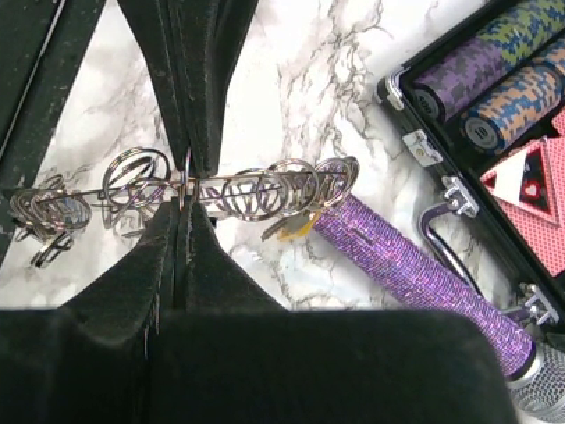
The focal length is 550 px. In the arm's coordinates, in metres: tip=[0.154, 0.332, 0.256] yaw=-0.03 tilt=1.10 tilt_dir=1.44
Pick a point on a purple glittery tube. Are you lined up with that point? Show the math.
Purple glittery tube: pixel (411, 274)
Where the gripper would land if it went straight down: (131, 243)
Gap right in the image ≈ 0.189 m
Gap up in the image ≈ -0.023 m
Image right, in the arm's axes = (cos(yaw), sin(yaw)) = (cos(-0.03), sin(-0.03)) = (1.000, -0.030)
Image up, in the arm's axes = (-sin(yaw), cos(yaw)) = (0.030, 1.000)
Move = gap right × image right + gap up × image up = 0.189 × (1.000, -0.030) + (-0.023) × (0.030, 1.000) = (0.188, -0.029) m
New position = tip + move = (0.154, 0.332) + (0.188, -0.029) = (0.342, 0.303) m
Length of the move = √(0.188² + (-0.029)²) = 0.190 m
Lined up (within 0.02 m)? 0.190 ≥ 0.02, so no
